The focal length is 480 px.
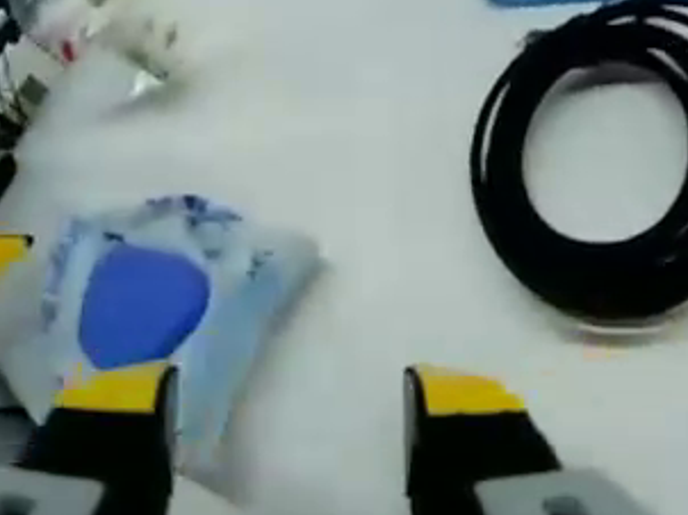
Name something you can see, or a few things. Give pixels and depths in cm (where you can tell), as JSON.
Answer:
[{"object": "bottle", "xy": [48, 17], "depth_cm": 29.7}, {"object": "pouch", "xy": [151, 301], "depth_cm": 22.7}, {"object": "cable", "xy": [641, 176]}]

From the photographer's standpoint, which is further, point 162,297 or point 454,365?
point 162,297

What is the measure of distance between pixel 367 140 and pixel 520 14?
9.4cm

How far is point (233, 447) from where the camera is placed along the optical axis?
7.02 inches

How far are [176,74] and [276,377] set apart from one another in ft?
0.942

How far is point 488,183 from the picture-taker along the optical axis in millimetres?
153

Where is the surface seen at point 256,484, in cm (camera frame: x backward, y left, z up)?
(-16.6, 3.0, -8.8)

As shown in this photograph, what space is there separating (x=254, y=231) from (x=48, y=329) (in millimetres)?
185

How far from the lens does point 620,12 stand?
0.138 m

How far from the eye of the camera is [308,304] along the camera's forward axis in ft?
0.624

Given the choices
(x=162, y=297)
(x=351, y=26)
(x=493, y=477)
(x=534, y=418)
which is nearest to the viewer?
(x=493, y=477)

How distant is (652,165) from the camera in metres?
0.134

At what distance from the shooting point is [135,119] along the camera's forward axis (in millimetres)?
365

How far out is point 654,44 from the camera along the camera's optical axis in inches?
5.20

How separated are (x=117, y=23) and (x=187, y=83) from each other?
0.075 metres

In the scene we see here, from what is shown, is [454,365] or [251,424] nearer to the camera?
[454,365]

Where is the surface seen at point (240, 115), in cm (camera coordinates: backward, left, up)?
(-27.7, 6.3, 8.6)

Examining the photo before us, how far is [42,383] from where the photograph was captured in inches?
10.71
